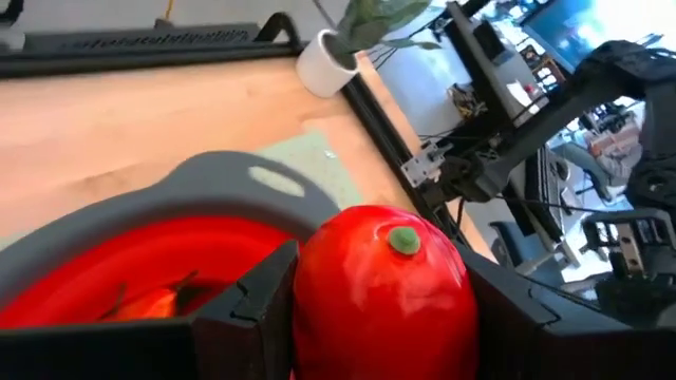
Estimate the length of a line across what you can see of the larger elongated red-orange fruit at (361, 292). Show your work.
True size ≈ 4.3 cm
Opposite edges: (293, 292), (472, 292)
Size in the image = 472 − 293 = 179 px
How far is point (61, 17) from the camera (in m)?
1.257
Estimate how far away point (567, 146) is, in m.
3.429
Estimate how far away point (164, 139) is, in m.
0.399
